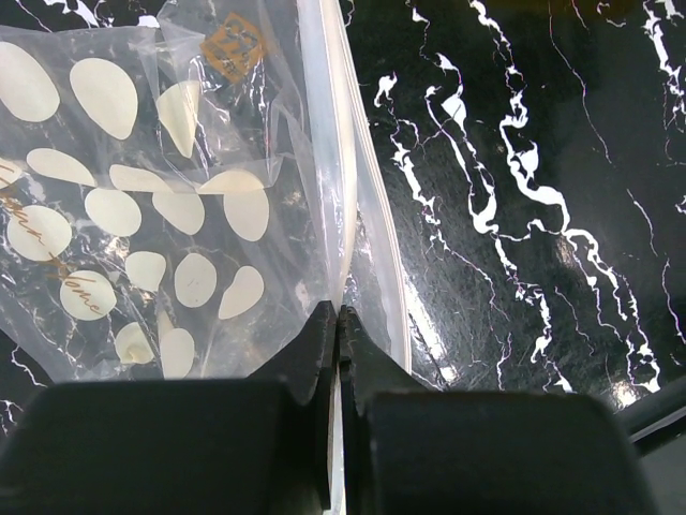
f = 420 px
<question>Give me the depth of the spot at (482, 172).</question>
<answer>Roughly 0.281 m from the viewpoint.</answer>
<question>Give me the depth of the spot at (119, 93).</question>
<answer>Roughly 0.257 m from the viewpoint.</answer>
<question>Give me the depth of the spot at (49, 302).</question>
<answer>Roughly 0.269 m from the viewpoint.</answer>
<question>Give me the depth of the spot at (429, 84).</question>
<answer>Roughly 0.272 m from the viewpoint.</answer>
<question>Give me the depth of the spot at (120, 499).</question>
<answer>Roughly 0.029 m from the viewpoint.</answer>
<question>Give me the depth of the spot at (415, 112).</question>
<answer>Roughly 0.273 m from the viewpoint.</answer>
